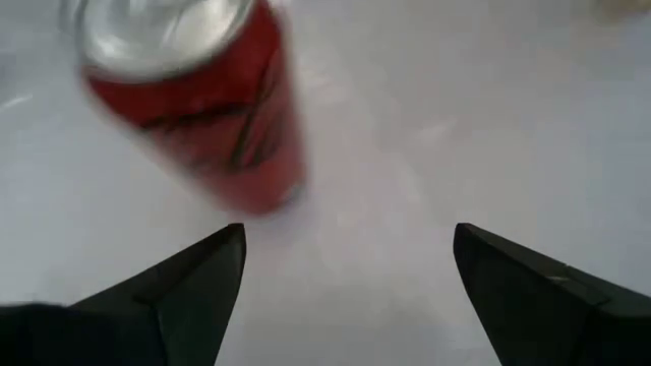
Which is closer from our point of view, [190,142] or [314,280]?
[190,142]

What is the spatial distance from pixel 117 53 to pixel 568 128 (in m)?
0.247

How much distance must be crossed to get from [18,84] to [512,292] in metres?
0.335

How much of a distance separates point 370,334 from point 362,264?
0.036 meters

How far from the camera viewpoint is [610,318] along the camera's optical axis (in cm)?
5.7

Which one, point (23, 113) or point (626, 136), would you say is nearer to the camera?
point (626, 136)

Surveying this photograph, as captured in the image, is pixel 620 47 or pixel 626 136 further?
pixel 620 47

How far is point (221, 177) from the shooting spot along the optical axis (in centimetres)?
13.2

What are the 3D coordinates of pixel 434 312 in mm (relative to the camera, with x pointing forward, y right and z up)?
(175, 59, -69)

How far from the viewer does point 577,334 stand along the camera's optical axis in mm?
64

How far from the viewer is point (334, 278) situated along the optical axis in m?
0.184

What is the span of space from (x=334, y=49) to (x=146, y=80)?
0.593 ft

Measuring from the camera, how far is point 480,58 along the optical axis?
237mm

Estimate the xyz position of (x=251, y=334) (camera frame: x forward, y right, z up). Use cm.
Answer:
(17.4, -3.8, -8.0)

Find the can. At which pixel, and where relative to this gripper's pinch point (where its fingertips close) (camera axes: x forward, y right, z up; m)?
[198, 102], offset (-0.012, -0.047, 0.042)

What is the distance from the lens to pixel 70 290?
0.612 feet

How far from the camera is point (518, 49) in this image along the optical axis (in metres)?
0.239

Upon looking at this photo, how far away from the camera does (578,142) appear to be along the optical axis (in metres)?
0.209
